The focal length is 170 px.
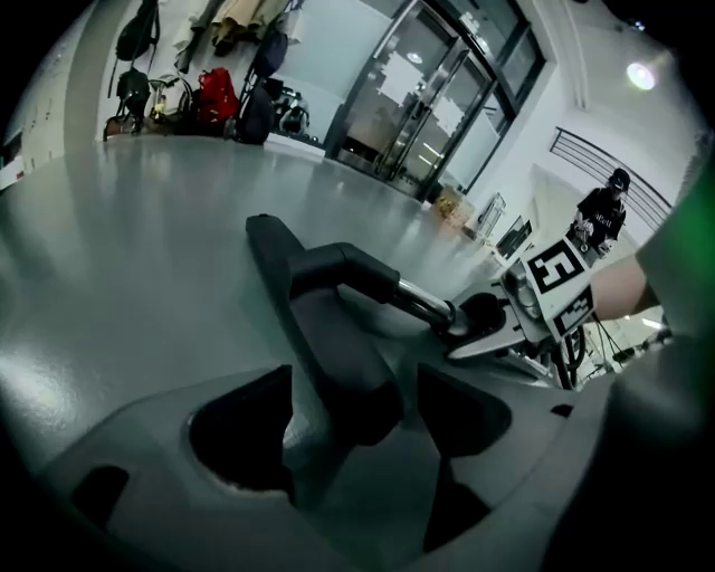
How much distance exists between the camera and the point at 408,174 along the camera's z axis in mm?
2235

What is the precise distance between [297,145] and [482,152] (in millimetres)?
3185

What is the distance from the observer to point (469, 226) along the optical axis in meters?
3.130

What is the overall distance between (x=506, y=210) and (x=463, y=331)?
15.355 ft

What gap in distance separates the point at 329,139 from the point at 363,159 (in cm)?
51.8

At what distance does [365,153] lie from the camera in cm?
182.5

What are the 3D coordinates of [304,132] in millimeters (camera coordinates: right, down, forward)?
(-600, -1682, 1438)

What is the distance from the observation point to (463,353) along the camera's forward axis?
0.586ft

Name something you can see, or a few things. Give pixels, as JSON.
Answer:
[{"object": "person", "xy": [604, 212]}]

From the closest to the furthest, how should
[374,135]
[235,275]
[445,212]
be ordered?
1. [235,275]
2. [374,135]
3. [445,212]

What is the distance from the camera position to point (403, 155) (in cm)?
196.1

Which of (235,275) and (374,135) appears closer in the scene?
(235,275)

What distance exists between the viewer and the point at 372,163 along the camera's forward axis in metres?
1.959

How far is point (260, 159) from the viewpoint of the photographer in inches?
23.69

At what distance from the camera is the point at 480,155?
228.3 cm

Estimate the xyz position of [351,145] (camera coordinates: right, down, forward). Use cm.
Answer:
(-9.0, -167.6, 169.8)

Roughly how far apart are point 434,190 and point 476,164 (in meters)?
1.117

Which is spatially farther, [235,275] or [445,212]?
[445,212]
